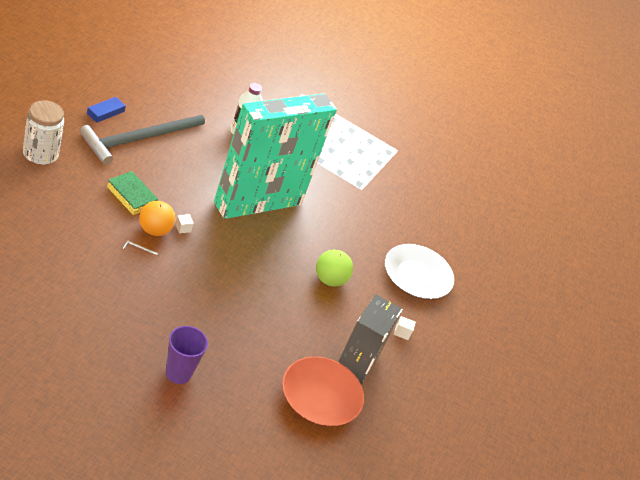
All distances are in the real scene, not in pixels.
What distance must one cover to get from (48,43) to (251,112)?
2.405 ft

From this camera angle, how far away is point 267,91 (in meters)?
2.871

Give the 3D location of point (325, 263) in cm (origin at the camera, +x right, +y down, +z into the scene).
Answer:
(1.2, 5.1, 239.3)

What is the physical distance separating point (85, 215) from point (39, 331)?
341 mm

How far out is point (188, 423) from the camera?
2078mm

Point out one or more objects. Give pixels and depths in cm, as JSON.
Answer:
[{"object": "plate", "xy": [419, 271], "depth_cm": 254.7}, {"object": "block", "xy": [106, 109], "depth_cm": 260.9}]

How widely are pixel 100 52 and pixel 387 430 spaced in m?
1.248

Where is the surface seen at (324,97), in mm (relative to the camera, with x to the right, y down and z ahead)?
(10, -313, 2418)

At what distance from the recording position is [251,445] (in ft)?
6.836

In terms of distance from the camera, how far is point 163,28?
9.634ft

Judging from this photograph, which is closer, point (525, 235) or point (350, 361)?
point (350, 361)

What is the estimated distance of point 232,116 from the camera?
108.59 inches

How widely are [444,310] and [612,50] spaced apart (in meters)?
1.462

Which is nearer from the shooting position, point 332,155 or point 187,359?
point 187,359

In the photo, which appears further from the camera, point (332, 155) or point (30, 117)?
point (332, 155)

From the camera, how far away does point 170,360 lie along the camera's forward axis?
2.094m

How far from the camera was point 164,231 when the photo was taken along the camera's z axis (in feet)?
7.759

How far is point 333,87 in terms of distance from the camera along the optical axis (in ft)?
9.733
